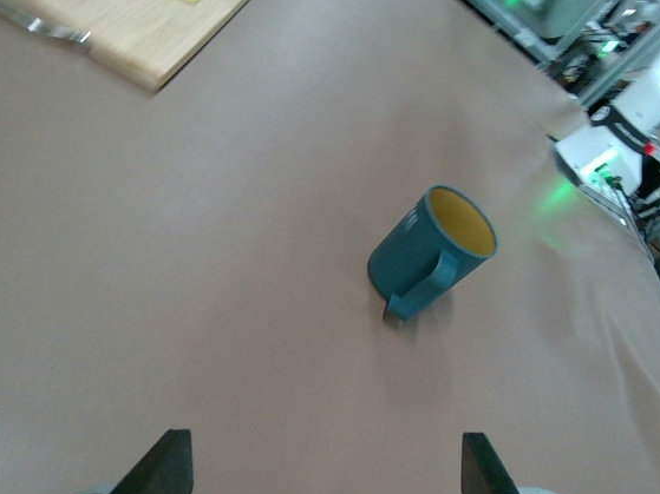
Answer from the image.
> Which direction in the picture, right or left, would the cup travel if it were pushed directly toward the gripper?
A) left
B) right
A
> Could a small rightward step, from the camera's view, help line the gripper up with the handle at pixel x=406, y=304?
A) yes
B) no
A
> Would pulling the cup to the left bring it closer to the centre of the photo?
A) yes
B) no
A
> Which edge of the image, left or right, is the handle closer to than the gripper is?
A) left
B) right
B
